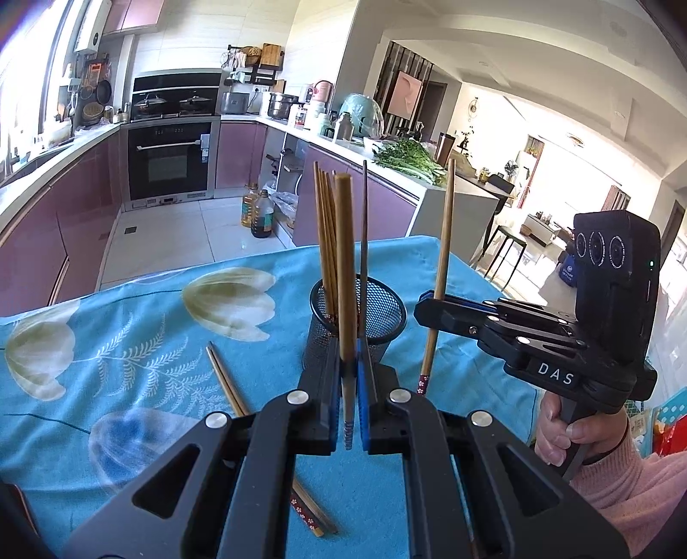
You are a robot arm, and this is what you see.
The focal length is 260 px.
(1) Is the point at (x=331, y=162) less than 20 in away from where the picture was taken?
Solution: No
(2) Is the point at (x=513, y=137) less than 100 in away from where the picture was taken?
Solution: No
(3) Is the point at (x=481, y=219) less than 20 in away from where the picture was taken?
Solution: No
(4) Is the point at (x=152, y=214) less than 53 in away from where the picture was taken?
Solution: No
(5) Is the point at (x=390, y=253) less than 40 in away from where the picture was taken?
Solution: Yes
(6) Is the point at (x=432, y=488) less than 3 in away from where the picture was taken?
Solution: Yes
